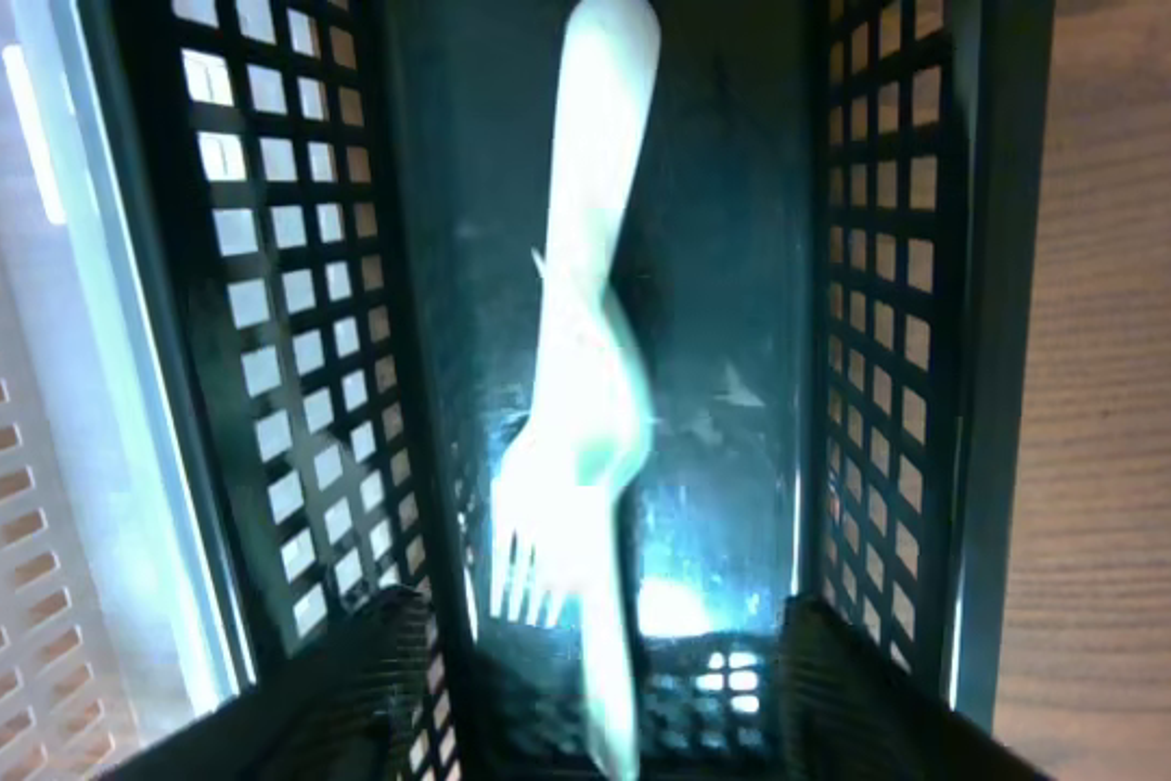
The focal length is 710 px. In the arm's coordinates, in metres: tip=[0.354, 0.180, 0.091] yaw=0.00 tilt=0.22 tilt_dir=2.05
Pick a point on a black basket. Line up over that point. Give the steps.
Black basket: at (829, 239)
Going straight down, the gripper lands at: (635, 440)
Offset right in the picture ~ 0.044 m
Offset up in the picture ~ 0.052 m
Picture right, in the arm's axes = (cos(yaw), sin(yaw)) = (cos(0.00), sin(0.00)) = (1.000, 0.000)
Picture up, in the arm's axes = (-sin(yaw), cos(yaw)) = (0.000, 1.000)
Move = offset right * picture right + offset up * picture up = 0.044 * (1.000, 0.000) + 0.052 * (0.000, 1.000) = (0.044, 0.052) m
Goal = tip + move = (0.354, 0.180) + (0.044, 0.052) = (0.398, 0.232) m
Distance to move = sqrt(0.044**2 + 0.052**2) = 0.068 m
Already lined up (within 0.02 m)? 0.068 >= 0.02, so no
